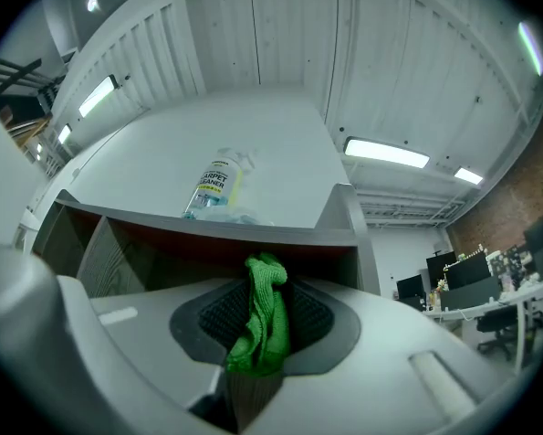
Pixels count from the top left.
- depth of the point at (x=243, y=158)
(1) 14.0 centimetres
(2) 26.2 centimetres
- (2) 26.2 centimetres
- depth of the point at (x=226, y=197)
(1) 19.6 centimetres
(2) 13.0 centimetres
- (1) 19.6 centimetres
- depth of the point at (x=215, y=166)
(1) 35.2 centimetres
(2) 12.1 centimetres
(3) 20.6 centimetres
(4) 7.1 centimetres
- (3) 20.6 centimetres
- depth of the point at (x=259, y=312)
(1) 12.5 centimetres
(2) 18.3 centimetres
(3) 8.6 centimetres
- (3) 8.6 centimetres
